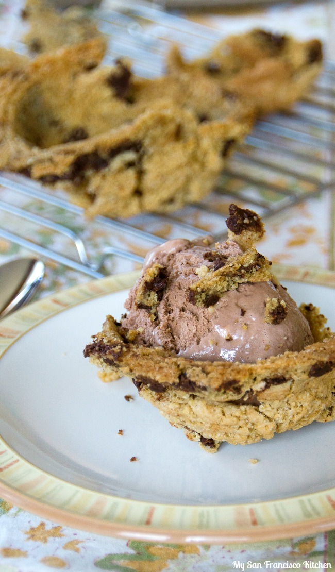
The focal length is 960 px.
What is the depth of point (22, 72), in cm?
44.5
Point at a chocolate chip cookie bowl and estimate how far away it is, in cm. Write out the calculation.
Location: (257, 67)
Endpoints: (167, 63), (320, 69)
Size in the image = √((320 − 167)² + (69 − 63)²) = 153 px
Real size ≈ 8.4 cm
Distance from the camera = focal length × real size ÷ size in the image = 960 × 8.4 ÷ 153 = 52.7 cm
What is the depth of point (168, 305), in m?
0.320
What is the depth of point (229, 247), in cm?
31.8
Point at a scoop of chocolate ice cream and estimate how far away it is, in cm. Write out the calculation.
Location: (218, 322)
Endpoints: (134, 286), (312, 338)
Size in the image = √((312 − 134)² + (338 − 286)²) = 185 px
Real size ≈ 6.0 cm
Distance from the camera = focal length × real size ÷ size in the image = 960 × 6.0 ÷ 185 = 31.1 cm
